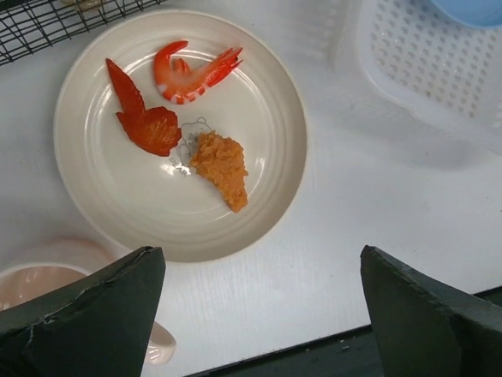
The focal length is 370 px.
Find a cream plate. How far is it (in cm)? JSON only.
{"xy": [110, 188], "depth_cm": 30.2}
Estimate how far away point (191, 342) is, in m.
0.339
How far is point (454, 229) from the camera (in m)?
0.418
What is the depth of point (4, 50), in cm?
26.8
